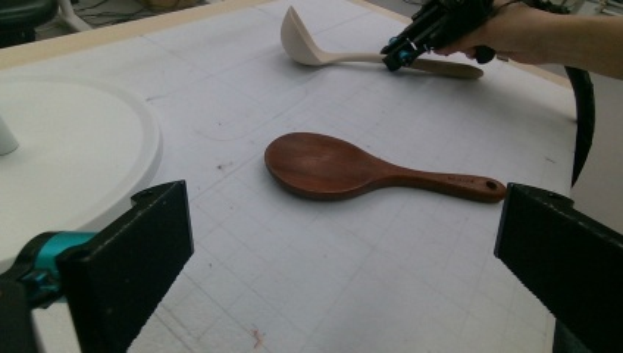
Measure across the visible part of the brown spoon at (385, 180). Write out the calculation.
True size ≈ 20.4 cm
Edges: (265, 156), (496, 202)
Apparent size = sqrt((496 - 265)^2 + (202 - 156)^2) = 236 px
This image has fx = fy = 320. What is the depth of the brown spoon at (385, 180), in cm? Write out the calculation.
Depth = focal length * true size / apparent size = 320 * 20.4 / 236 = 27.7 cm
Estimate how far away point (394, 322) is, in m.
0.195
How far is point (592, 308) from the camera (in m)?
0.064
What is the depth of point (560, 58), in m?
0.357
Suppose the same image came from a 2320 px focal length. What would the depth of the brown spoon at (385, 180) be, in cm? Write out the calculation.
Depth = focal length * true size / apparent size = 2320 * 20.4 / 236 = 200.5 cm
